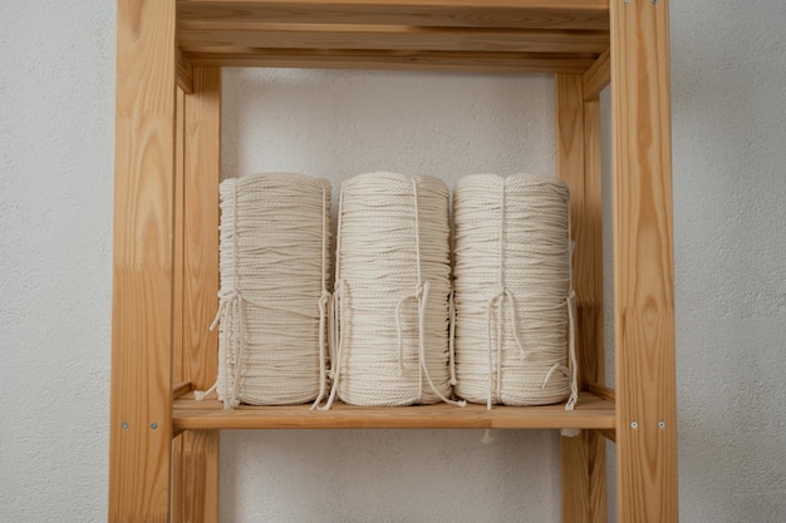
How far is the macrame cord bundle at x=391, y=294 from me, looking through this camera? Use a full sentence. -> The distance from the camera to the macrame cord bundle at x=391, y=294 is 940 millimeters.
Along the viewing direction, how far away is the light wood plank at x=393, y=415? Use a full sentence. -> The scene depth at the light wood plank at x=393, y=415 is 881 millimeters.
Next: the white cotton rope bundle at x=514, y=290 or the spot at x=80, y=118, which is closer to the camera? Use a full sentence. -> Between the spot at x=80, y=118 and the white cotton rope bundle at x=514, y=290, the nearer to the camera turns out to be the white cotton rope bundle at x=514, y=290.
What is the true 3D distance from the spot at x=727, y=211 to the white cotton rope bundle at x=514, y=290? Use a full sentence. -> The white cotton rope bundle at x=514, y=290 lies at a distance from the spot at x=727, y=211 of about 354 millimeters.
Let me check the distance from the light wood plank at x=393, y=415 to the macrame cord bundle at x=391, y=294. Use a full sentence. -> The light wood plank at x=393, y=415 and the macrame cord bundle at x=391, y=294 sit about 128 millimeters from each other.
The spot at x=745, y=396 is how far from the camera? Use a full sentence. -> The spot at x=745, y=396 sits 1121 millimeters from the camera.
